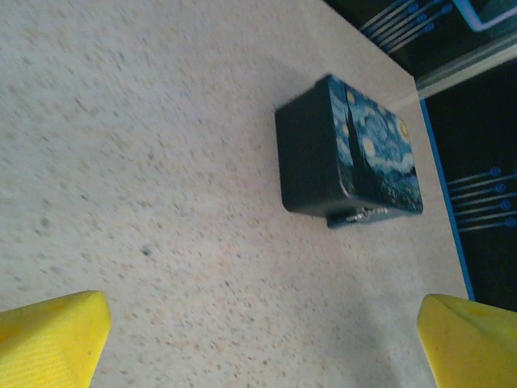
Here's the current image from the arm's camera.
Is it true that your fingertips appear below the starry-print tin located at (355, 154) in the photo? yes
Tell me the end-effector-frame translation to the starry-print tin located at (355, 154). 0.088m right / 0.031m down / 0.221m forward
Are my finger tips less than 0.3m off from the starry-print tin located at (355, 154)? yes
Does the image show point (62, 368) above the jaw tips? no
